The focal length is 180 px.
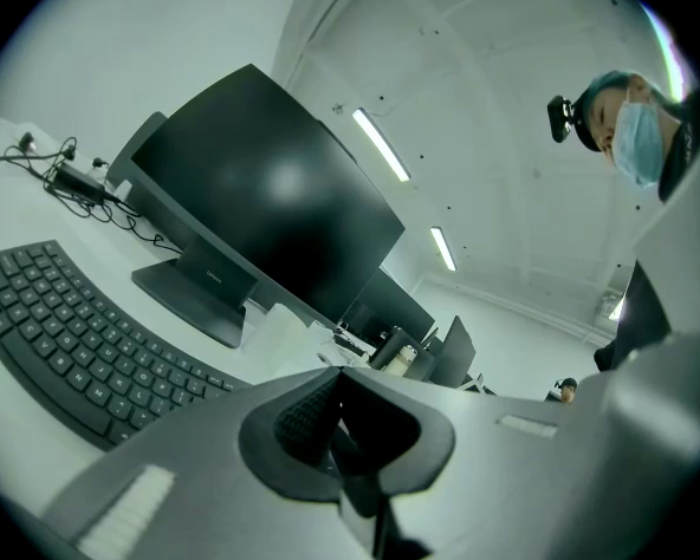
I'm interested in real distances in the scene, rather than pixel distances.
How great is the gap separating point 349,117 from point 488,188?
2406 mm

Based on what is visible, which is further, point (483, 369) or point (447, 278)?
point (447, 278)

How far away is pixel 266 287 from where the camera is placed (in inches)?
18.89

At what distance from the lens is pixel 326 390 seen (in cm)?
8.7

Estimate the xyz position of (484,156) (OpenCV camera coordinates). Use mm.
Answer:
(1807, -1631, 1788)

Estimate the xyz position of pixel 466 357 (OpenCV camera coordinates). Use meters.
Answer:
(0.655, 0.432, 0.866)

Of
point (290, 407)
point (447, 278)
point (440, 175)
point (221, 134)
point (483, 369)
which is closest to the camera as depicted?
point (290, 407)

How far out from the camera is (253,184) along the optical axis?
25.7cm

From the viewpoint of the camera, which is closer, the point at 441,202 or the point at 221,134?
the point at 221,134

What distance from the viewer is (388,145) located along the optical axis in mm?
1991

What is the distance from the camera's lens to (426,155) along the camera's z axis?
2292mm

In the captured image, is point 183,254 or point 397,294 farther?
point 397,294

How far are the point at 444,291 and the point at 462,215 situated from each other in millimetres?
1992

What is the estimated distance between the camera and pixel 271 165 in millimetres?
263

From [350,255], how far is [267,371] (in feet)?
0.902

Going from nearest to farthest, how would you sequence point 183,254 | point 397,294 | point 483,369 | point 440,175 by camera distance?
point 183,254 < point 397,294 < point 440,175 < point 483,369

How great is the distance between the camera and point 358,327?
0.979 meters

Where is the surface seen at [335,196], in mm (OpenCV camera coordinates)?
(-28, -166, 333)

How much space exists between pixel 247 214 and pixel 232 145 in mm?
127

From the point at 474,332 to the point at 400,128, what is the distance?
404.5cm

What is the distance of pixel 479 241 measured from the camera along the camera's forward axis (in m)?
3.014

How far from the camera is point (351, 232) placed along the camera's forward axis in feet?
1.202

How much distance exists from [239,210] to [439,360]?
2.670 feet
